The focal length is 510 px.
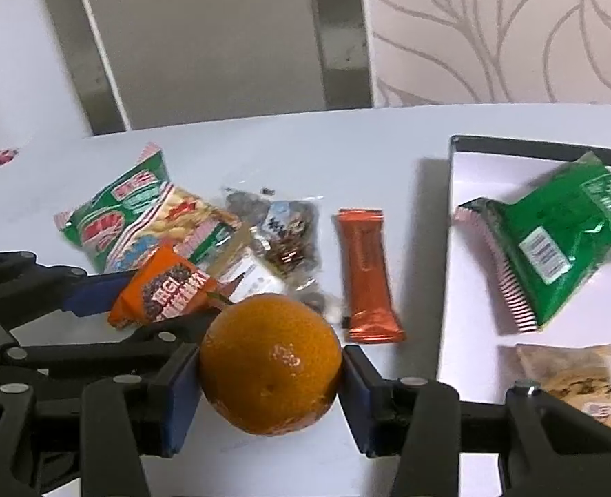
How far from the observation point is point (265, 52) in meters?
0.568

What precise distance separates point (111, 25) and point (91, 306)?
1.554 feet

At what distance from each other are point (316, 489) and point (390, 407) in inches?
6.34

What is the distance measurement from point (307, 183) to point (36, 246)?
25.1cm

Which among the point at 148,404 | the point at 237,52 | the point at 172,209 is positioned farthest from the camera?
the point at 237,52

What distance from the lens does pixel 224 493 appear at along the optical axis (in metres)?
0.238

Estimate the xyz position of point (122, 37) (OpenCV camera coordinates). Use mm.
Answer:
(-222, -261, 570)

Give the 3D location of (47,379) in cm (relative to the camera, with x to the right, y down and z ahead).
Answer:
(-8.0, 4.1, 14.3)

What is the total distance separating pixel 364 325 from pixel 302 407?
0.183 metres

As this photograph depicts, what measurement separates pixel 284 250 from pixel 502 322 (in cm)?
14.3

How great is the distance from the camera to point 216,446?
0.854 ft

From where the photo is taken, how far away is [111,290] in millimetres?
225

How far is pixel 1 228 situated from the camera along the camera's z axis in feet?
1.484

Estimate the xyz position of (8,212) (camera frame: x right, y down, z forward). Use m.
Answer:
(-0.309, -0.037, 0.474)

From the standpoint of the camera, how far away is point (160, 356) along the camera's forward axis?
0.571ft

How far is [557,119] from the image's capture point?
46.9 centimetres

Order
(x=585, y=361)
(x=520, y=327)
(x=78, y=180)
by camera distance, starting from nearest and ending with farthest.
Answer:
(x=585, y=361) → (x=520, y=327) → (x=78, y=180)

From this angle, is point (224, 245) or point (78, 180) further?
point (78, 180)

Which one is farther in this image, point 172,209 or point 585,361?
point 172,209

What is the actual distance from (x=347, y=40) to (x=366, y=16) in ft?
0.123

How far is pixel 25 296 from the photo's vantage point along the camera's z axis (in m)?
0.187

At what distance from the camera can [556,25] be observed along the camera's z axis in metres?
0.539

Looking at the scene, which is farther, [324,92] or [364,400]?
[324,92]
